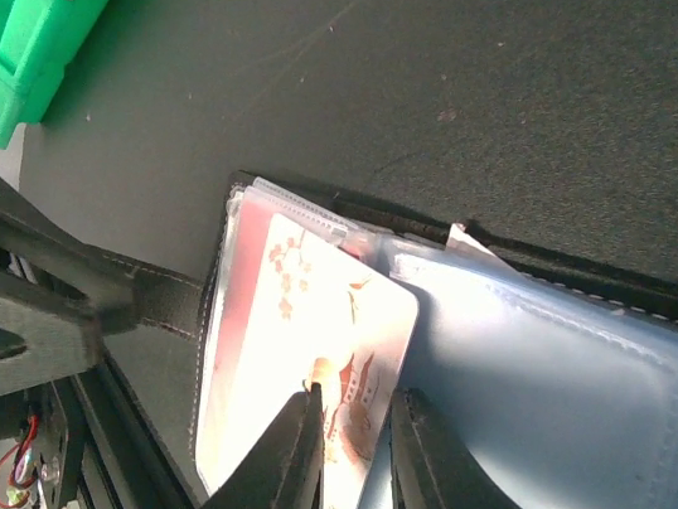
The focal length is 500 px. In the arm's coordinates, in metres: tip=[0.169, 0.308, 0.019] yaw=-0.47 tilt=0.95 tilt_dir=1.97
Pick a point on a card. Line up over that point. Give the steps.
Card: at (330, 324)
Going straight down, the gripper lands at: (369, 413)
Offset right in the picture ≈ -0.011 m
Offset up in the picture ≈ 0.017 m
Picture right, in the arm's axes = (cos(yaw), sin(yaw)) = (cos(-0.47), sin(-0.47)) = (0.892, -0.453)
Picture up, in the arm's axes = (-sin(yaw), cos(yaw)) = (0.453, 0.892)
Move = offset right · picture right + offset up · picture up = -0.011 · (0.892, -0.453) + 0.017 · (0.453, 0.892) = (-0.002, 0.020) m
New position = tip + move = (0.169, 0.308) + (-0.002, 0.020) = (0.167, 0.328) m
Length of the move = √((-0.002)² + 0.020²) = 0.02010 m
Already lined up (within 0.02 m)? 0.02010 ≥ 0.02, so no
